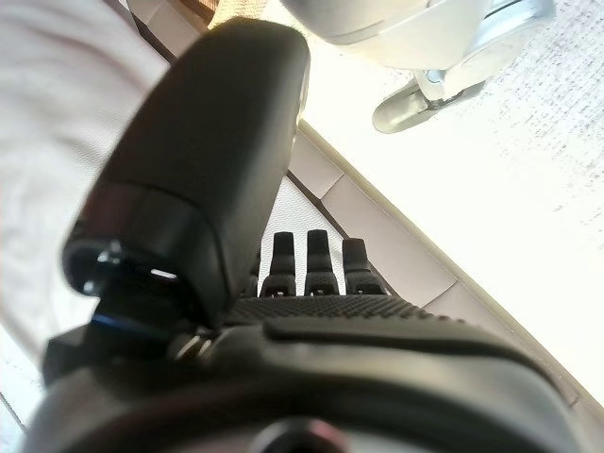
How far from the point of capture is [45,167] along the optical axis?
431mm

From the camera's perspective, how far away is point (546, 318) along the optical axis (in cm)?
51.4

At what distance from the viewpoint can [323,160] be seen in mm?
493

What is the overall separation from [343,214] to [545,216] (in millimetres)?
344

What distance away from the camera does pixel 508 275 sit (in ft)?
1.724

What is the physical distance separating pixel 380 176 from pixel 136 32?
543 millimetres

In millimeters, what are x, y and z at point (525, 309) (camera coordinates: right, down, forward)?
(456, 157, 525)

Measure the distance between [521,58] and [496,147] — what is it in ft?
0.458

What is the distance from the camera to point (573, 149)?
448 millimetres

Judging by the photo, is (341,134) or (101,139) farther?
(341,134)

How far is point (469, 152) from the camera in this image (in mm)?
508

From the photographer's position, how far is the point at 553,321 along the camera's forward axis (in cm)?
51.1

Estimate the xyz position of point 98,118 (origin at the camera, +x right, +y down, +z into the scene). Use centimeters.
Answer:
(-26.8, -15.8, 42.4)

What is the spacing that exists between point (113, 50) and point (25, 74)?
0.138 meters

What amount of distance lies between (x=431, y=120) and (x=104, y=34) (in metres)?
0.602

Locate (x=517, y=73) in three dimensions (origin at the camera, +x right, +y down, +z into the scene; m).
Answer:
(0.383, -0.243, 0.453)

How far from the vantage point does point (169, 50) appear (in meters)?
0.557

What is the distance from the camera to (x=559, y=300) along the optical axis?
1.644ft

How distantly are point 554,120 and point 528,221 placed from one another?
168 millimetres
